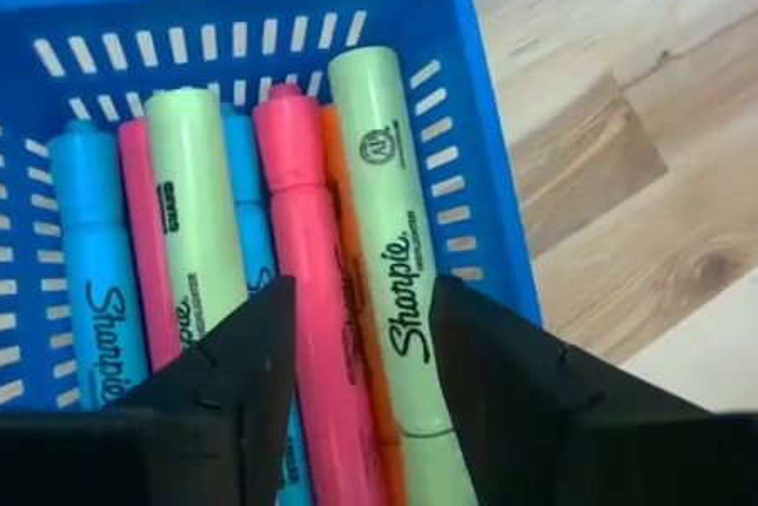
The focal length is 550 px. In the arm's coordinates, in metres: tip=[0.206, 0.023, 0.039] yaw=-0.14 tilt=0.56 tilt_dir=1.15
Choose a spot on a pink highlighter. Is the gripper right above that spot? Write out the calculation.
Pink highlighter: pixel (335, 402)
Spot straight below the gripper: (346, 305)
Gap right in the image ~ -0.003 m
Gap up in the image ~ -0.022 m
Image right, in the arm's axes = (cos(yaw), sin(yaw)) = (cos(-0.14), sin(-0.14)) = (0.990, -0.140)
Image up, in the arm's axes = (-sin(yaw), cos(yaw)) = (0.140, 0.990)
Move = gap right * image right + gap up * image up = -0.003 * (0.990, -0.140) + (-0.022) * (0.140, 0.990) = (-0.006, -0.021) m
New position = tip + move = (0.206, 0.023) + (-0.006, -0.021) = (0.200, 0.002) m
Length of the move = sqrt((-0.006)**2 + (-0.021)**2) = 0.022 m
Lined up (within 0.02 m)? 0.022 >= 0.02, so no
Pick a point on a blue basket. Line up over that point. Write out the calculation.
Blue basket: pixel (24, 57)
Spot straight below the gripper: (346, 305)
Gap right in the image ~ -0.072 m
Gap up in the image ~ 0.052 m
Image right, in the arm's axes = (cos(yaw), sin(yaw)) = (cos(-0.14), sin(-0.14)) = (0.990, -0.140)
Image up, in the arm's axes = (-sin(yaw), cos(yaw)) = (0.140, 0.990)
Move = gap right * image right + gap up * image up = -0.072 * (0.990, -0.140) + 0.052 * (0.140, 0.990) = (-0.064, 0.062) m
New position = tip + move = (0.206, 0.023) + (-0.064, 0.062) = (0.142, 0.085) m
Length of the move = sqrt((-0.064)**2 + 0.062**2) = 0.089 m
Lined up before moving (within 0.02 m)? 0.089 >= 0.02, so no
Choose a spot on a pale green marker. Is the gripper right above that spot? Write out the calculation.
Pale green marker: pixel (365, 69)
Spot straight below the gripper: (346, 305)
Gap right in the image ~ 0.002 m
Gap up in the image ~ 0.053 m
Image right, in the arm's axes = (cos(yaw), sin(yaw)) = (cos(-0.14), sin(-0.14)) = (0.990, -0.140)
Image up, in the arm's axes = (-sin(yaw), cos(yaw)) = (0.140, 0.990)
Move = gap right * image right + gap up * image up = 0.002 * (0.990, -0.140) + 0.053 * (0.140, 0.990) = (0.009, 0.052) m
New position = tip + move = (0.206, 0.023) + (0.009, 0.052) = (0.215, 0.075) m
Length of the move = sqrt(0.009**2 + 0.052**2) = 0.053 m
Lined up (within 0.02 m)? 0.053 >= 0.02, so no
